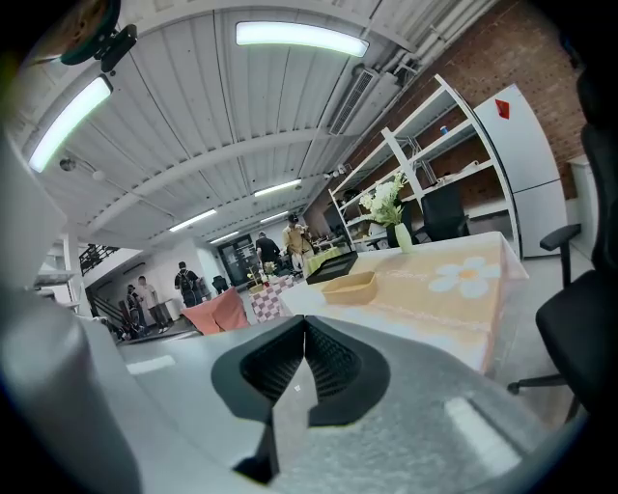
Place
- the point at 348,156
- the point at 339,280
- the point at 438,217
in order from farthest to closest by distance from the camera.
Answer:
the point at 348,156 > the point at 438,217 > the point at 339,280

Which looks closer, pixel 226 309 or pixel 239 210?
pixel 226 309

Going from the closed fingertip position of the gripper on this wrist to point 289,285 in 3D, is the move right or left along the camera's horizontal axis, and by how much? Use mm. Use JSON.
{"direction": "left", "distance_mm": 198}

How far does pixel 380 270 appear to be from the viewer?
1.625 ft

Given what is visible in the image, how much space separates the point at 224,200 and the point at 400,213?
13.195 ft

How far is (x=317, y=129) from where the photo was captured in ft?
6.931

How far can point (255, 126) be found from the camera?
177.5cm

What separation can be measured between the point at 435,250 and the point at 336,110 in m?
2.739

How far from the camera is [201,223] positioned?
156.99 inches

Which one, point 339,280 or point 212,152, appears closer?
point 339,280

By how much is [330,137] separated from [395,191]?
8.861ft

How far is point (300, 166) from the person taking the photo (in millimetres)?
3488

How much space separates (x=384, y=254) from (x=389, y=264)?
0.166 metres

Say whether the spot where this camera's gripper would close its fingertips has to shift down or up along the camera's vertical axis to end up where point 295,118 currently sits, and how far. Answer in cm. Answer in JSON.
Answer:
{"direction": "up", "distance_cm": 206.3}

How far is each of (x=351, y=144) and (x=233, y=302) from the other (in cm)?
360.9

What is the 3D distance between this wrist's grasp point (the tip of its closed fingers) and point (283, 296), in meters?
0.635

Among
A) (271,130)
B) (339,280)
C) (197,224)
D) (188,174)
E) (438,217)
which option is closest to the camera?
(339,280)

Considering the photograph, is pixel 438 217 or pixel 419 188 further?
pixel 419 188

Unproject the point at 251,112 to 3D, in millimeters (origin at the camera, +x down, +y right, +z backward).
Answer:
(-1777, -728, -1494)

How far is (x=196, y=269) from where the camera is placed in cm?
416.8

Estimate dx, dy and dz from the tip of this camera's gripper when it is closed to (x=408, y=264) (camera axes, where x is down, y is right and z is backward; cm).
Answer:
(1.6, 35.2, -31.8)

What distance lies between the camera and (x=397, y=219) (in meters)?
0.521

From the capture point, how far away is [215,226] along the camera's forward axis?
4.682 meters

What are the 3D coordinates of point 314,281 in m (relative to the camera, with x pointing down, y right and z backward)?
(0.183, 0.042, -0.702)

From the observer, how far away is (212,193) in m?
2.928

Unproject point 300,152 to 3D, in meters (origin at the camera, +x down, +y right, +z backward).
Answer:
(-2.023, -0.107, -2.918)

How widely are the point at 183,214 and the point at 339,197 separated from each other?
3.985 meters
